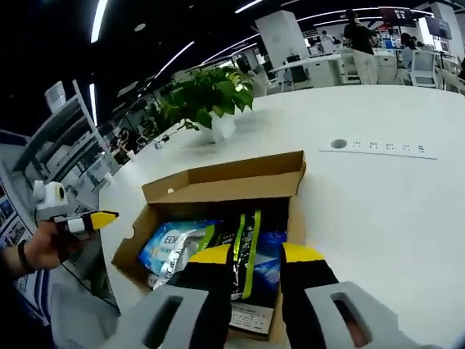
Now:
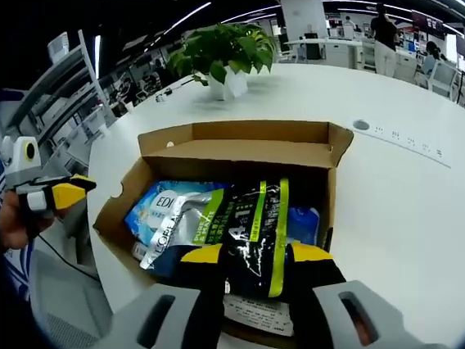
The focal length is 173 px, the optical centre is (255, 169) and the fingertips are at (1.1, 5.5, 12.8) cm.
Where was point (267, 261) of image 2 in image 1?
[242, 274]
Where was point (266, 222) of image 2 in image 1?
[243, 245]
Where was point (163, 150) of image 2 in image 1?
[165, 196]
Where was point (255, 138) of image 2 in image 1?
[241, 176]
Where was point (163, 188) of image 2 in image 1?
[168, 228]
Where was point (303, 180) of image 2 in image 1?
[273, 209]
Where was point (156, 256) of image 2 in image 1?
[166, 281]
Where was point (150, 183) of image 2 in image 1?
[157, 225]
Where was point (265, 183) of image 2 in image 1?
[244, 215]
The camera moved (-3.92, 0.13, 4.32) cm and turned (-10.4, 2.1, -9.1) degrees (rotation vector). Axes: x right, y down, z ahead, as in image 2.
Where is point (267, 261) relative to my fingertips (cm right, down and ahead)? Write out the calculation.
Same point in image 1: (242, 274)
Lens distortion: too large to triangulate
Estimated depth ≈ 11.3 cm
Right of the camera ≈ 0.9 cm
Down from the camera ≈ 6.7 cm
Offset = (right, down, depth) − fingertips = (0.9, 6.7, 11.3) − (1.1, 5.5, 12.8) = (-0.2, 1.2, -1.5) cm
Between the fingers? maybe
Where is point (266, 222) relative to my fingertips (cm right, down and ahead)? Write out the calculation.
Same point in image 1: (243, 245)
Lens distortion: too large to triangulate
Estimated depth ≈ 14.1 cm
Right of the camera = (x − centre x) × depth / focal length = (266 − 255) × 14.1 / 173 = 0.9 cm
Down from the camera = (y − centre y) × depth / focal length = (222 − 169) × 14.1 / 173 = 4.3 cm
Offset = (right, down, depth) − fingertips = (0.9, 4.3, 14.1) − (1.1, 5.5, 12.8) = (-0.2, -1.2, 1.3) cm
Between the fingers? maybe
